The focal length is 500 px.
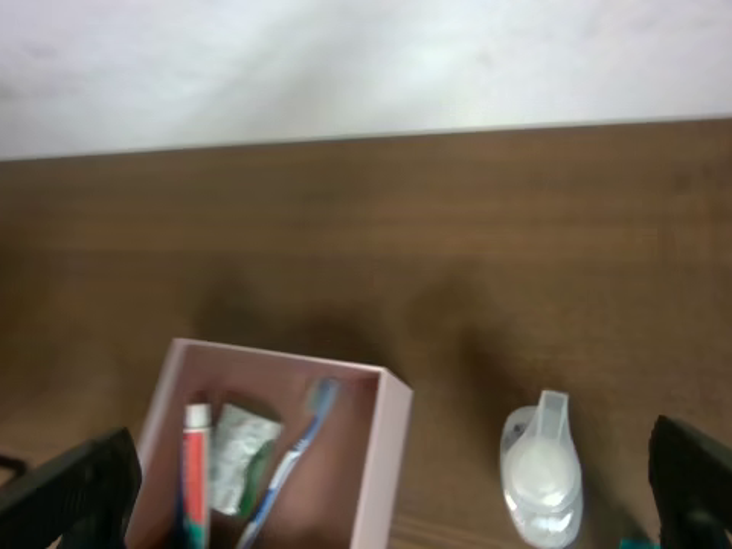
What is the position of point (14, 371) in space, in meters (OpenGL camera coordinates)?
(-0.427, -0.117, -0.602)

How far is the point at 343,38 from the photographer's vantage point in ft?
1.475

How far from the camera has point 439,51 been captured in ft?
1.459

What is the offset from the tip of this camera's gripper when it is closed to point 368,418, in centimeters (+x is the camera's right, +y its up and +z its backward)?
(0.1, -9.5, -34.9)

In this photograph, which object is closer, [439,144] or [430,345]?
[430,345]

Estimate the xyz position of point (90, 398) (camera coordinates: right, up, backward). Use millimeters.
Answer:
(-306, -138, -551)

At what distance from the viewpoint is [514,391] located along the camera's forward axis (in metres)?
0.420

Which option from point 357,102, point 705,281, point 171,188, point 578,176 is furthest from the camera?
point 171,188

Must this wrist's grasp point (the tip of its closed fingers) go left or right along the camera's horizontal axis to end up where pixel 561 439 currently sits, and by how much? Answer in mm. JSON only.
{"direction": "right", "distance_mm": 110}

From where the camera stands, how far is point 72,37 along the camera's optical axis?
50.4 cm

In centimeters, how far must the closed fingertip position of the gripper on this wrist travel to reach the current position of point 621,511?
35.7

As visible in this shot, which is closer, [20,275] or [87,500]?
[87,500]

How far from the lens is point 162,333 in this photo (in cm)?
55.7

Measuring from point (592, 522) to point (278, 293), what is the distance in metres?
0.352

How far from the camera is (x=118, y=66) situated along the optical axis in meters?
0.536

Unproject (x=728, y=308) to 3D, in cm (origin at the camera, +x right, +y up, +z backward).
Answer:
(29.5, -2.8, -39.5)

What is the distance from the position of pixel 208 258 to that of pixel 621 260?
43.7 cm

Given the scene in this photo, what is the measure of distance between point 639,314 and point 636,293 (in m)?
0.019

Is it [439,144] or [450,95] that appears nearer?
[450,95]

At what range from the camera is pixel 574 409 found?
40.0 cm

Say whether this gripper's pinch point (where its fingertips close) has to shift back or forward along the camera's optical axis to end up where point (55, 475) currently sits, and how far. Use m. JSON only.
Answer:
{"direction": "back", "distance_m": 0.022}

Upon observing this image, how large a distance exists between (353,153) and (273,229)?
128mm

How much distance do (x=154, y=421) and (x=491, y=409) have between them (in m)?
0.282

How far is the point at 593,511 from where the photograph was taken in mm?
368

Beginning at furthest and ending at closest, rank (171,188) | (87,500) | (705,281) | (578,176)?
1. (171,188)
2. (578,176)
3. (705,281)
4. (87,500)

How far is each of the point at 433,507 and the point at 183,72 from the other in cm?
49.3

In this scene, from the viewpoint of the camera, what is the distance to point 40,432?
553 millimetres
